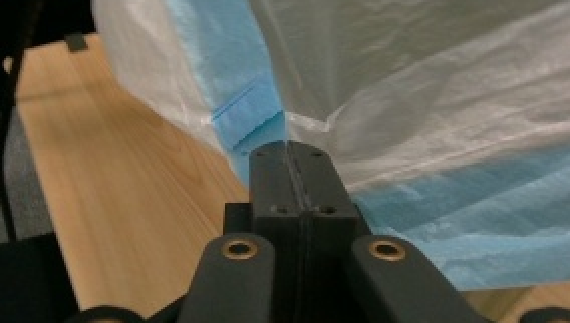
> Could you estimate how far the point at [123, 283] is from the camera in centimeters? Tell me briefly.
Around 24 cm.
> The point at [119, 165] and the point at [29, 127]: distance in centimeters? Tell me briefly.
~10 cm
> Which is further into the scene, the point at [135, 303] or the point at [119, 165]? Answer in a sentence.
I think the point at [119, 165].
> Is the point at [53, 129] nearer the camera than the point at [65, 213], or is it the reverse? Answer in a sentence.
The closer one is the point at [65, 213].
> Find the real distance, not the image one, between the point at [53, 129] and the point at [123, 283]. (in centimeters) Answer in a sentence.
I'd say 18 cm.
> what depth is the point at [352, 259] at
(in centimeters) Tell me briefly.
About 7 cm.
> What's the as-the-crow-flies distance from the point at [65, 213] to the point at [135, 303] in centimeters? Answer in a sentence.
It comes to 9 cm.
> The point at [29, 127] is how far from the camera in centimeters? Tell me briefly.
Roughly 35 cm from the viewpoint.
